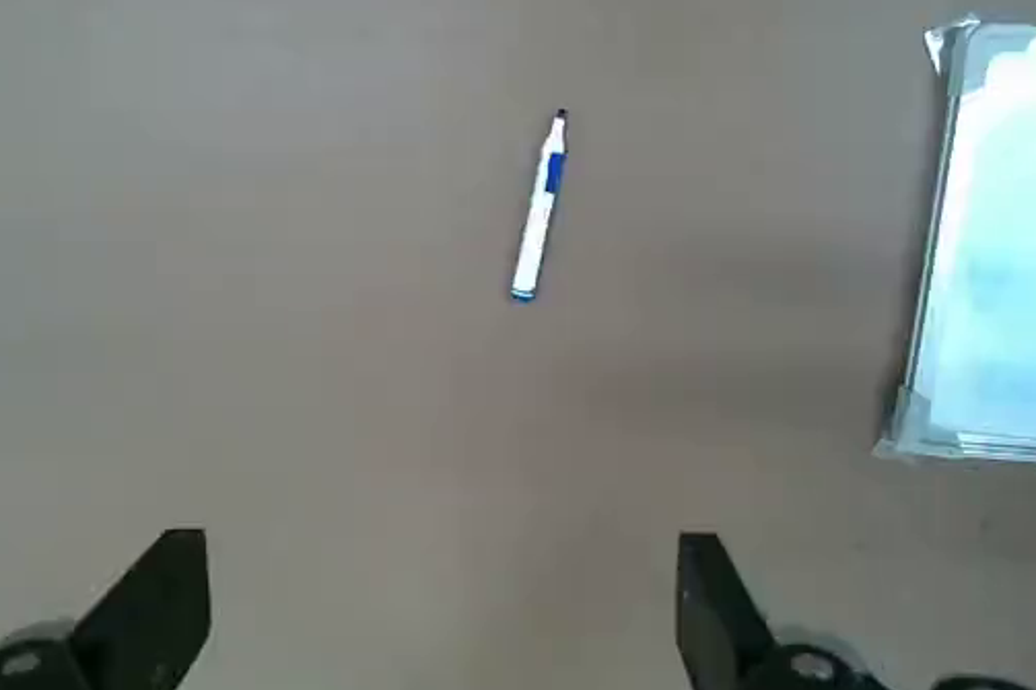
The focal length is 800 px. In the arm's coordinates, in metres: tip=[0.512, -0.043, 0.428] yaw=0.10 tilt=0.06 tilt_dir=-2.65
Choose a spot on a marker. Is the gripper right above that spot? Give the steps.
Marker: at (536, 207)
Spot straight below the gripper: (521, 269)
Offset right in the image ≈ 0.010 m
Offset up in the image ≈ 0.044 m
Image right, in the arm's axes = (cos(yaw), sin(yaw)) = (cos(0.10), sin(0.10)) = (0.995, 0.100)
Image up, in the arm's axes = (-sin(yaw), cos(yaw)) = (-0.100, 0.995)
Move = offset right * image right + offset up * image up = 0.010 * (0.995, 0.100) + 0.044 * (-0.100, 0.995) = (0.006, 0.045) m
Goal = tip + move = (0.512, -0.043) + (0.006, 0.045) = (0.518, 0.002) m
Length of the move = sqrt(0.006^2 + 0.045^2) = 0.045 m
Lined up (within 0.02 m)? 0.045 >= 0.02, so no
